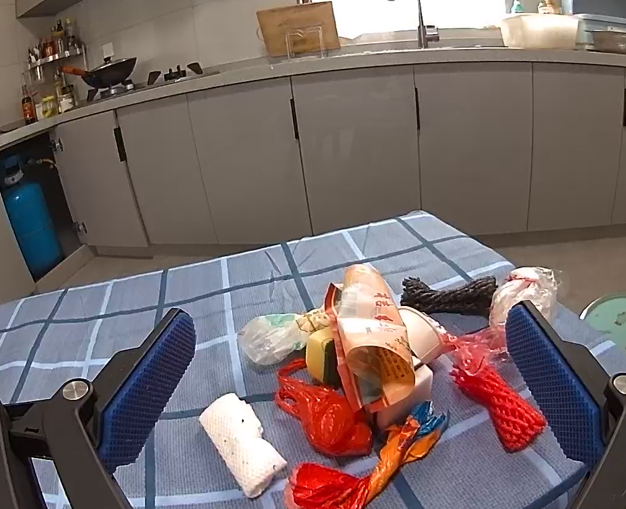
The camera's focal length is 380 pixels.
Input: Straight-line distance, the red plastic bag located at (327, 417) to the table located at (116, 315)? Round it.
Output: Roughly 15 inches.
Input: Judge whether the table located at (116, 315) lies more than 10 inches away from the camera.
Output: Yes.
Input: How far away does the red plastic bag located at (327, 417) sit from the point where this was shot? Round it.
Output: I'd say 11 inches.
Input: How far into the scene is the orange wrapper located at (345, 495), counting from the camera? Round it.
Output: I'd say 10 inches.
